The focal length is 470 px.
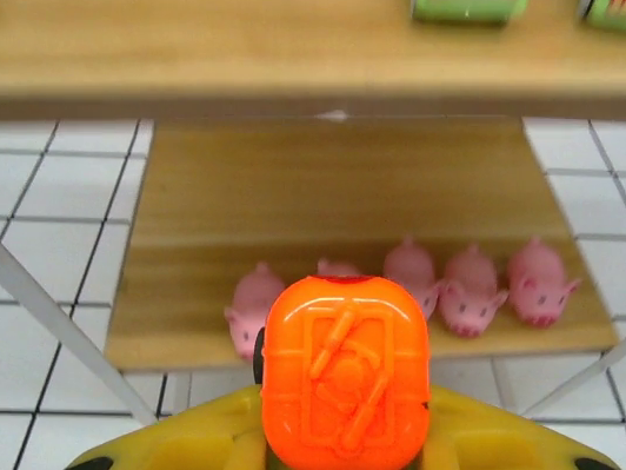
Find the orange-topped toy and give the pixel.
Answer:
[346, 385]

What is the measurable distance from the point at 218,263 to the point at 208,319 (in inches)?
1.50

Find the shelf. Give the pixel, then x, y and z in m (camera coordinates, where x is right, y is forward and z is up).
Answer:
[187, 35], at (-0.033, 0.123, 0.052)

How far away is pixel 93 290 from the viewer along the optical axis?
1.492ft

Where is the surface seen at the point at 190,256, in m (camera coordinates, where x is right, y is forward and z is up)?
(-0.076, 0.289, -0.013)

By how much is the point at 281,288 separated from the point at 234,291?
2.6 cm

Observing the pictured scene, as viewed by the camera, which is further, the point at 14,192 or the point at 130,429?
the point at 14,192

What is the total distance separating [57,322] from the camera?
0.630 ft

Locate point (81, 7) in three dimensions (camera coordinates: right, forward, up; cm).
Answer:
(-6.4, 13.0, 6.3)

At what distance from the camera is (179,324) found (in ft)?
0.857

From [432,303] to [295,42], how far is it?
17.3 centimetres

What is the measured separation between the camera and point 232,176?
33.0cm

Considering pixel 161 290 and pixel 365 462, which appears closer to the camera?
pixel 365 462

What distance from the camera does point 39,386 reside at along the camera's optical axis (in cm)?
39.8

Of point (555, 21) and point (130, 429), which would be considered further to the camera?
point (130, 429)

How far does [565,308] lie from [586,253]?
0.270 m

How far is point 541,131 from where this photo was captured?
613 millimetres

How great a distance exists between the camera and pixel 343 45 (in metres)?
0.122

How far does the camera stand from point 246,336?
0.776 feet
